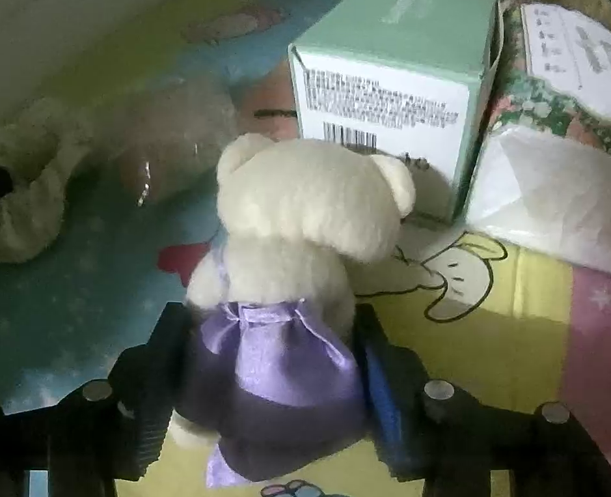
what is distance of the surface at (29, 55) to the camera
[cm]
~24.9 centimetres
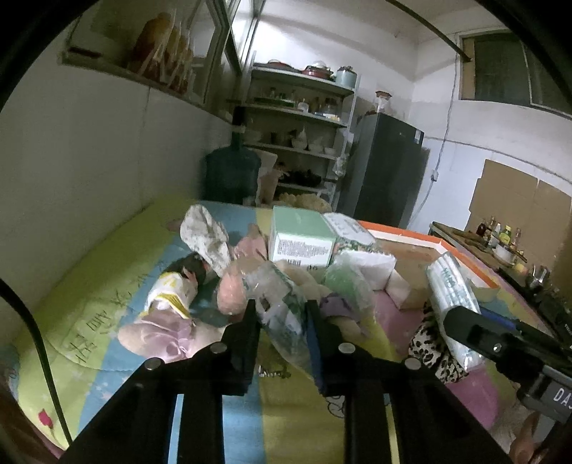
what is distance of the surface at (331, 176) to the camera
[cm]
~213.0 centimetres
